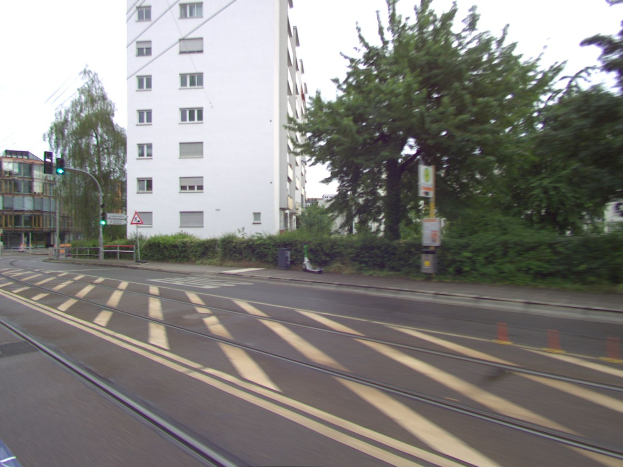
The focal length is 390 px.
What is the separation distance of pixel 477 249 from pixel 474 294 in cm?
246

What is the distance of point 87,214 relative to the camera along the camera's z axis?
34.3m

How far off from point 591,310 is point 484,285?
138 inches

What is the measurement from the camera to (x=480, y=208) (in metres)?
15.8

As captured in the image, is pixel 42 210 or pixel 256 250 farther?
pixel 42 210

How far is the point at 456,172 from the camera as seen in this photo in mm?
15901

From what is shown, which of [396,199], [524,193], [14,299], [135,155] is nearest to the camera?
[14,299]

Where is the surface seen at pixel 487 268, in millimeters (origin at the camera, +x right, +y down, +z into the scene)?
(5109, 996, 11760)

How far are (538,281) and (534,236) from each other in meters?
1.31

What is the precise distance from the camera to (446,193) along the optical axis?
14587 mm

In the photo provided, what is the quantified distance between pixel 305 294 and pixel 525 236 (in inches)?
262

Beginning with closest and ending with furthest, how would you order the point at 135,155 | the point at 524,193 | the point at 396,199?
the point at 396,199
the point at 524,193
the point at 135,155

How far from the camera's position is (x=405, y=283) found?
39.3 feet

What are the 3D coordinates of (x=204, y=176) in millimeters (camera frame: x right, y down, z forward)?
(-8675, -4455, 30908)

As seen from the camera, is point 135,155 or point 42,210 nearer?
point 135,155

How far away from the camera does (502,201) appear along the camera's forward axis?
18.2 m

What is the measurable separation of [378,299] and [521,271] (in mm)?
4331

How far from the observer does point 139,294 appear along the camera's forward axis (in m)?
10.7

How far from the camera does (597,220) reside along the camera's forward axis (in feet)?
61.8

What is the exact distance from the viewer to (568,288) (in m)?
10.3

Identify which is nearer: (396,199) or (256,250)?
(396,199)

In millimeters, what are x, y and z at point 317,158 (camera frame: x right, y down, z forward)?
(312, -3816, 20275)

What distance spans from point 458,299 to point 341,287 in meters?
3.41
